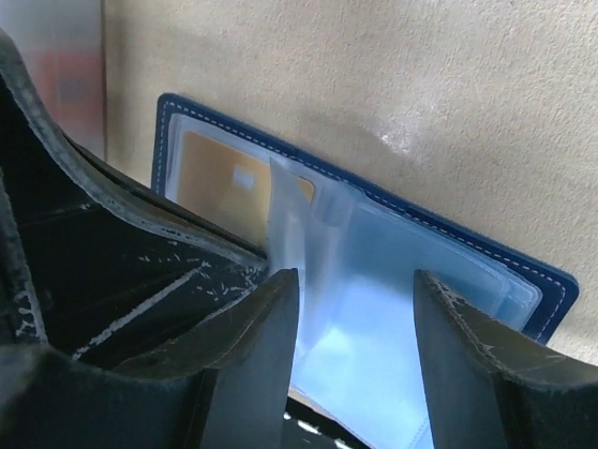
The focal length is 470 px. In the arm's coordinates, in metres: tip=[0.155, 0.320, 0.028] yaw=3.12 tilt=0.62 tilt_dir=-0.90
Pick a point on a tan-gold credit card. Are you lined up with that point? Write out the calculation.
Tan-gold credit card: at (223, 178)
Going straight down, the gripper lands at: (372, 266)
Offset right in the image: about -0.065 m
Offset up in the image: about 0.023 m
Image right, in the arm's axes = (cos(yaw), sin(yaw)) = (cos(3.12), sin(3.12)) = (-1.000, 0.022)
Image up, in the arm's axes = (-sin(yaw), cos(yaw)) = (-0.022, -1.000)
Move = offset right * image right + offset up * image up = -0.065 * (-1.000, 0.022) + 0.023 * (-0.022, -1.000) = (0.064, -0.024) m
Target = tip + move = (0.155, 0.320) + (0.064, -0.024) = (0.219, 0.296) m
Length of the move = sqrt(0.064^2 + (-0.024)^2) = 0.068 m
Lined up (within 0.02 m)? 0.068 >= 0.02, so no
